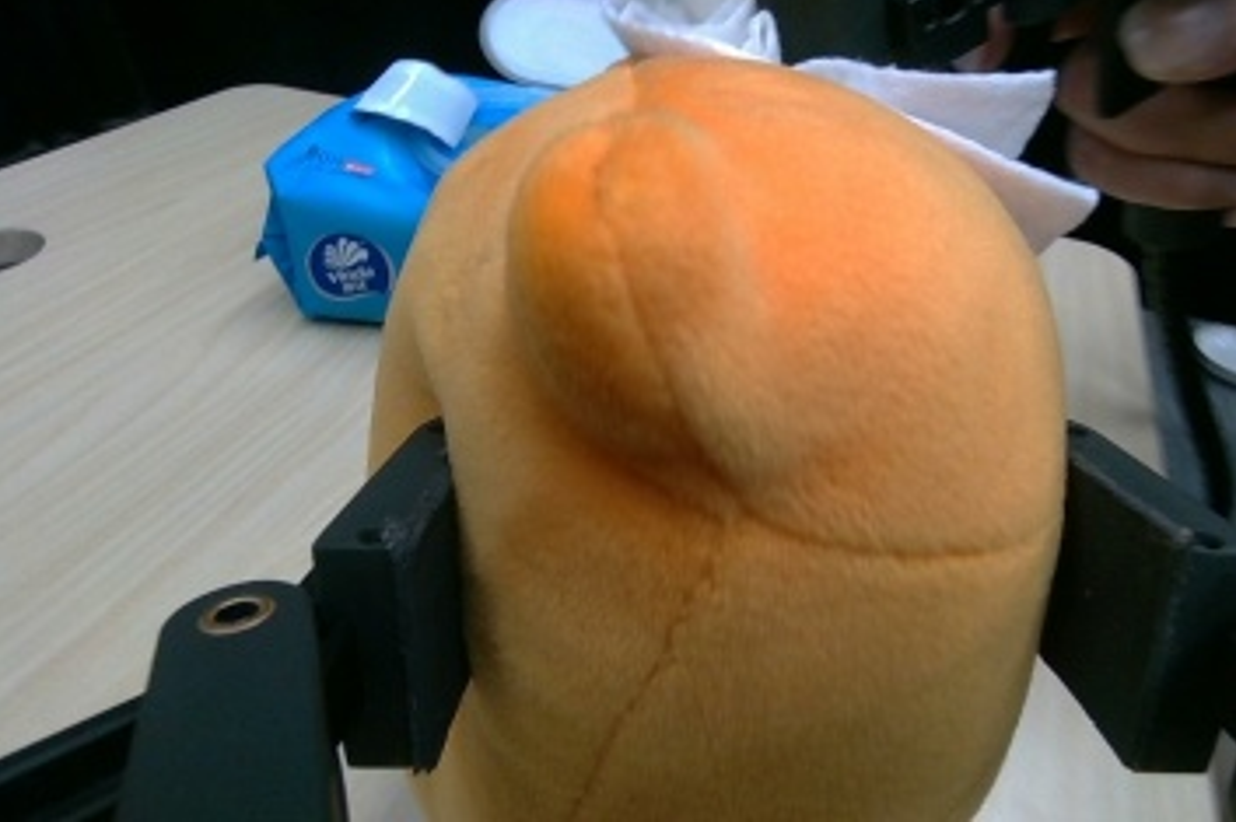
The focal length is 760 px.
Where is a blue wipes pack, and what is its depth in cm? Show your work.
Location: (355, 169)
Endpoints: (289, 288), (447, 74)
Span in the image = √((447 - 289)² + (288 - 74)²) = 266 px
Real span ≈ 11.2 cm
Distance from the camera = focal length × real span / span in the image = 760 × 11.2 / 266 = 32.0 cm
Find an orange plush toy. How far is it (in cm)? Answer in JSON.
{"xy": [723, 334], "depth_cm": 6.0}
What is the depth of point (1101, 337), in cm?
33.9
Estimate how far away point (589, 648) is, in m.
0.068
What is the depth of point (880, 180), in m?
0.065
